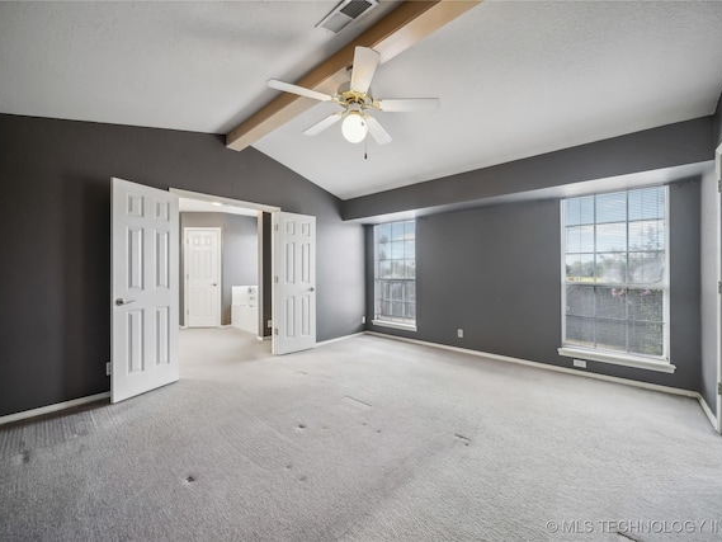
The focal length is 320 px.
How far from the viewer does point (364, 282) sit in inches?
237

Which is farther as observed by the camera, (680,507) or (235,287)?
(235,287)

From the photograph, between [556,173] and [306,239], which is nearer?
[556,173]

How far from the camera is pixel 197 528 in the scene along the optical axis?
5.10 feet

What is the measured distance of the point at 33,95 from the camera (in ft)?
8.50

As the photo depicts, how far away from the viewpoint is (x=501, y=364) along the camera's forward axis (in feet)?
13.2

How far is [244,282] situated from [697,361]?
24.1 ft

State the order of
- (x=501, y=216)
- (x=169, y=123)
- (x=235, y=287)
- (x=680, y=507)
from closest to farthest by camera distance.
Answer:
(x=680, y=507), (x=169, y=123), (x=501, y=216), (x=235, y=287)

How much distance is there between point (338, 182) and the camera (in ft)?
16.4

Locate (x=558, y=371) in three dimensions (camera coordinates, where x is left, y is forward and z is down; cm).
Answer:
(-233, 371, 118)

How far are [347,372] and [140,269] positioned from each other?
2.39m

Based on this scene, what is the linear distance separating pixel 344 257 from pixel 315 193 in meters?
1.17

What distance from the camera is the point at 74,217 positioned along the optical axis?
3.04 m

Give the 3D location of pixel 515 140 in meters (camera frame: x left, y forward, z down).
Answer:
(-1.59, 3.25, -1.34)

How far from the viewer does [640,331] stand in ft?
10.9

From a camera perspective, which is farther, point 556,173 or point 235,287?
point 235,287

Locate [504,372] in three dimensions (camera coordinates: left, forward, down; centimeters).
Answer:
(-169, 373, 119)

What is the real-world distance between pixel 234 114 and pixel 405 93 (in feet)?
5.99

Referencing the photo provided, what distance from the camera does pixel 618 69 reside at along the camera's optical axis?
2.23 m

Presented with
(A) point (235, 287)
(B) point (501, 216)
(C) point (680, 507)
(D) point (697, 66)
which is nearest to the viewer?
(C) point (680, 507)

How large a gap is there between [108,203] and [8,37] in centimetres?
147

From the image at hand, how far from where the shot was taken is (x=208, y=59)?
2426mm

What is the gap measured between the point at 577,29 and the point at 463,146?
61.5 inches
